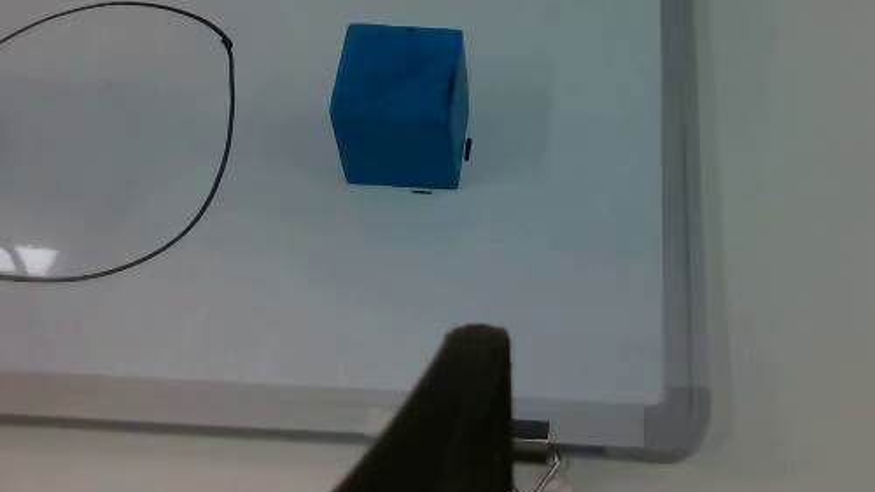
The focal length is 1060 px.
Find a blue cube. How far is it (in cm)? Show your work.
Position in the image: (401, 104)
Edges: (399, 27), (399, 188)
Apparent size = 188 - 27 = 161 px
Physical size ≈ 6.9 cm
Distance = focal length × physical size / apparent size = 1060 × 6.9 / 161 = 45.4 cm
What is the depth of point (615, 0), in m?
0.54
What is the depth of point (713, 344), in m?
0.42
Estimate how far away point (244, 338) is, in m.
0.42
